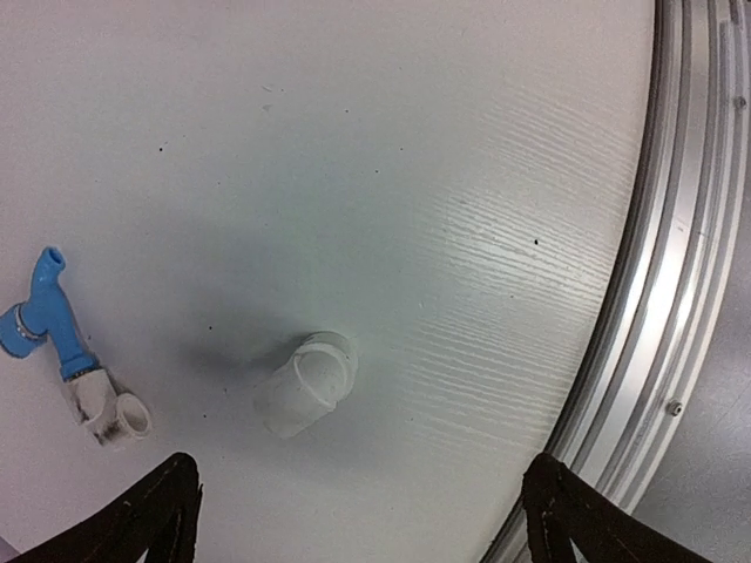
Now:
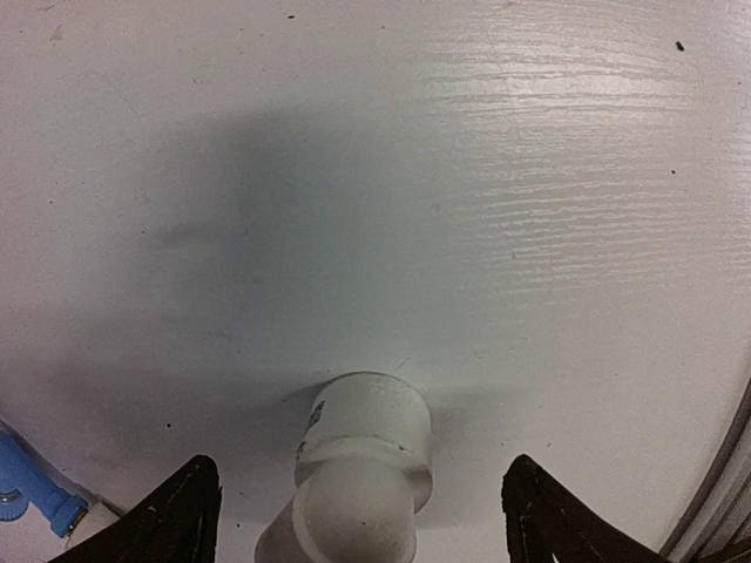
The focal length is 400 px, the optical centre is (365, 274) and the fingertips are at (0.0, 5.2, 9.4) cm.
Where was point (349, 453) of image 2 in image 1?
[324, 350]
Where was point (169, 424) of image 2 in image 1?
[211, 327]
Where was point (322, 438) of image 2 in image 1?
[313, 343]
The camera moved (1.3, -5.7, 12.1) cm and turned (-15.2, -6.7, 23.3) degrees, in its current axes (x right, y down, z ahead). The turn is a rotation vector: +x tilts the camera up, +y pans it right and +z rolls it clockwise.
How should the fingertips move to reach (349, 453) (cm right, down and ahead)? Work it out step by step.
Match in image 1: (324, 350)
Lens distortion: small
Without the rotation = (324, 350) rotated by (15.2, 6.7, -23.3) degrees = (382, 246)
Disparity in y = 246 - 453 = -207 px
Pixels from centre = 246 - 274 = -28 px
Depth = (focal length * move down - pixels from centre * move ahead) / disparity = (400 * (-5.7) - (-28) * 12.1) / (-207) = (-2280 - (-338.8)) / (-207) = -1941.2 / (-207) = 9.4 cm
Right of the camera: about -0.4 cm
Down from the camera: about 4.5 cm
From the fingertips = (right, down, depth) - fingertips = (-0.4, 4.5, 9.4) - (0.0, 5.2, 9.4) = (-0.4, -0.7, 0.0) cm
Between the fingers? yes
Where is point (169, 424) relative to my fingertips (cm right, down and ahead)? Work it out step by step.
Match in image 1: (211, 327)
Lens distortion: large, but it has little effect on this depth
Without the rotation = (211, 327) rotated by (15.2, 6.7, -23.3) degrees = (274, 268)
Disparity in y = 268 - 424 = -156 px
Pixels from centre = 268 - 274 = -6 px
Depth = (focal length * move down - pixels from centre * move ahead) / disparity = (400 * (-5.7) - (-6) * 12.1) / (-156) = (-2280 - (-72.6)) / (-156) = -2207.4 / (-156) = 14.2 cm
Right of the camera: about -8.0 cm
Down from the camera: about 6.1 cm
From the fingertips = (right, down, depth) - fingertips = (-8.0, 6.1, 14.2) - (0.0, 5.2, 9.4) = (-8.0, 0.9, 4.8) cm
Between the fingers? no
